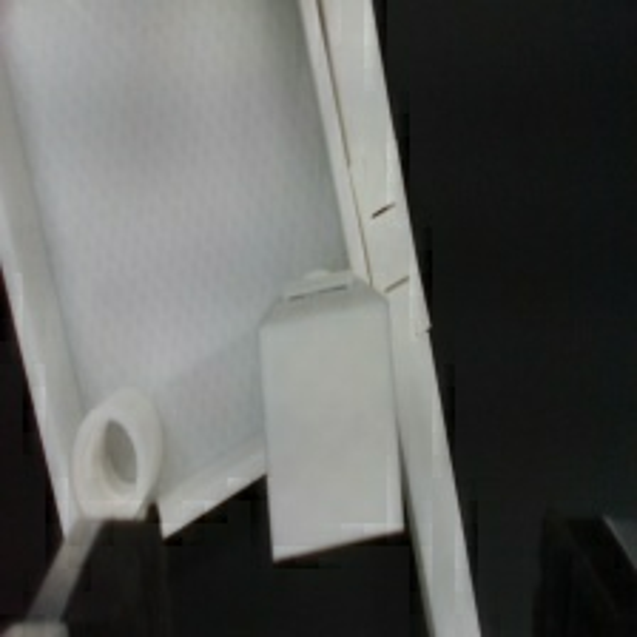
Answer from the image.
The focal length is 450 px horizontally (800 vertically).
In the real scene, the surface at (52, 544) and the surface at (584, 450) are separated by 27.9 centimetres, point to point.
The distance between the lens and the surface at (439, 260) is 23.0 centimetres.
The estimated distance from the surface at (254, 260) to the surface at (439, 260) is 9.4 centimetres.
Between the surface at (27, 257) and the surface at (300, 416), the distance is 17.2 centimetres.
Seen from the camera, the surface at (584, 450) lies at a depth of 23.8 centimetres.
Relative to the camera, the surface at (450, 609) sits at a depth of 21.1 centimetres.
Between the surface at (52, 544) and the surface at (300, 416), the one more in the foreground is the surface at (300, 416).
